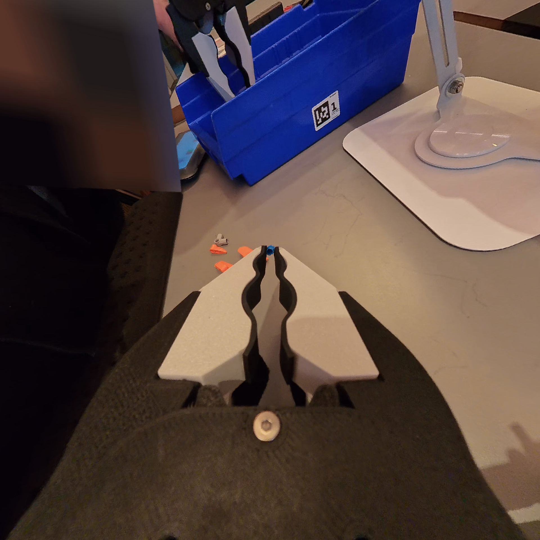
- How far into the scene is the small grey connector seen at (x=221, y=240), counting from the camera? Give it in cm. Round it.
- 27 cm
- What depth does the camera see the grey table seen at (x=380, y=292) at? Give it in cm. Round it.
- 18 cm
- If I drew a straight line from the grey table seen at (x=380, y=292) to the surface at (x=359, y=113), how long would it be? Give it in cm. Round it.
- 28 cm
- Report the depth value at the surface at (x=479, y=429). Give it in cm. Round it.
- 12 cm
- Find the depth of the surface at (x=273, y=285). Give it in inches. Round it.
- 9 in
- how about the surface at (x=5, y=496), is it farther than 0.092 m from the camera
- Yes
